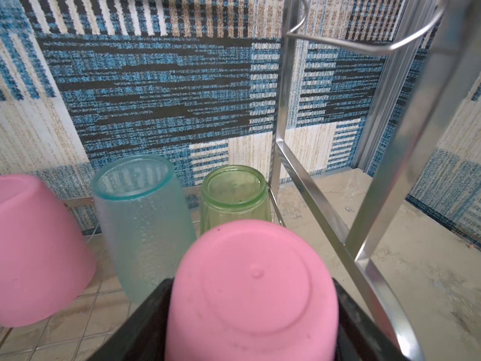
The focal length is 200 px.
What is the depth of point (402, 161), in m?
0.088
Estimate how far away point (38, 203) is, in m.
0.159
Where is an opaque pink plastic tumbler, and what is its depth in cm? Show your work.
Location: (254, 302)
Opposite edges: (172, 290), (335, 290)
Apparent span = 335 - 172 = 163 px
Actual span: about 5.7 cm
Depth = focal length * actual span / apparent span = 200 * 5.7 / 163 = 7.0 cm
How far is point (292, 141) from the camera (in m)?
0.427
